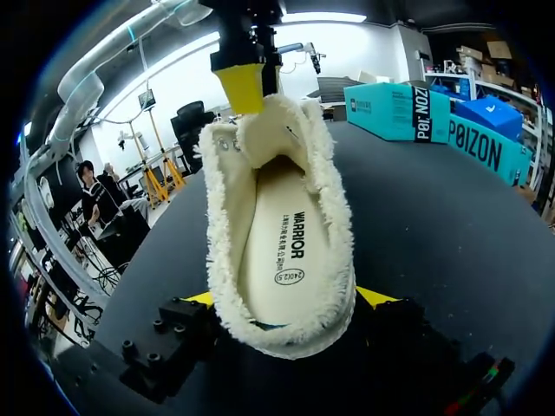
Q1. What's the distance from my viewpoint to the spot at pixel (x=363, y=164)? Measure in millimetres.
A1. ~267 millimetres.

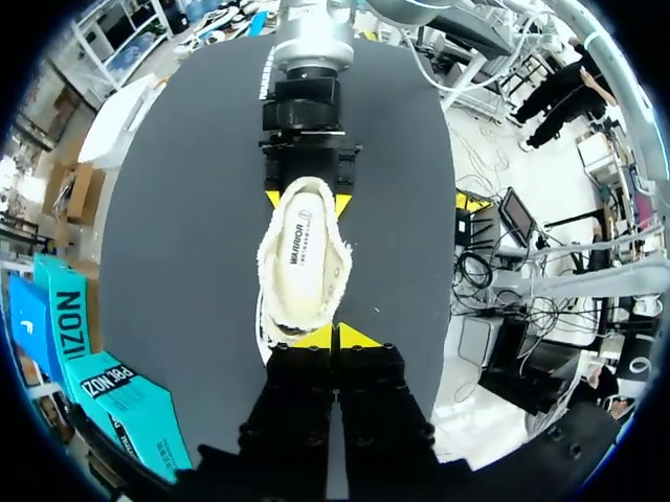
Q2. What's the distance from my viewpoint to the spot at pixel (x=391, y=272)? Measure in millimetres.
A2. ~304 millimetres.

